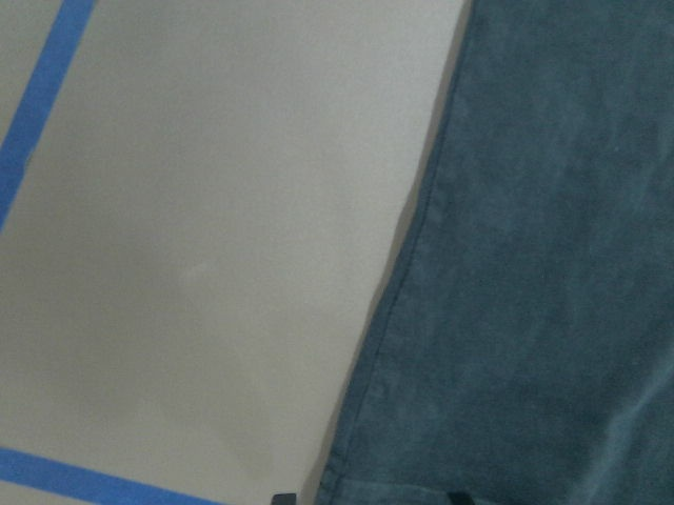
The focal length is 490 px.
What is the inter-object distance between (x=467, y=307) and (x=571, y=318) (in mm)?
43

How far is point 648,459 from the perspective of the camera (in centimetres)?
19.3

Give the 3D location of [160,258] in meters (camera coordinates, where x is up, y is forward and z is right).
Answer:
(-0.001, 0.167, -0.060)

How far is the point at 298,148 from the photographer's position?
0.177 meters

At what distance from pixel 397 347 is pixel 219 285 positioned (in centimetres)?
6.8

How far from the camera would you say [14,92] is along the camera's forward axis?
0.531 feet

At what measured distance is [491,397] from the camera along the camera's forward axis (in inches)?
7.23

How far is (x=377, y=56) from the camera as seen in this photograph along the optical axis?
0.184 meters

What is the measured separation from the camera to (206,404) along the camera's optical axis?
0.168 m

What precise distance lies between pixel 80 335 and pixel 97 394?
20mm

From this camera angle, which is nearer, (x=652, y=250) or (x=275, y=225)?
(x=275, y=225)

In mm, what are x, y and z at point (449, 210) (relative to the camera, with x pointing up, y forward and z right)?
(17, 184, 42)

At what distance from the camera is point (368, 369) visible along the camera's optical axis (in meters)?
0.177

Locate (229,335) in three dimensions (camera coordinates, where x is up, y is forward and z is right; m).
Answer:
(-0.028, 0.170, -0.038)

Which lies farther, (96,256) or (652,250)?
(652,250)

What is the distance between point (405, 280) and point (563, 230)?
67 mm

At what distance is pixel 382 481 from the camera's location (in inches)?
6.91

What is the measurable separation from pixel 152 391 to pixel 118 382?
0.037 feet

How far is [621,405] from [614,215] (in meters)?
0.075

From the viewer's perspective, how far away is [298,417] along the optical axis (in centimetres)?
17.3

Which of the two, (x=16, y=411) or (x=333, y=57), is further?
(x=333, y=57)
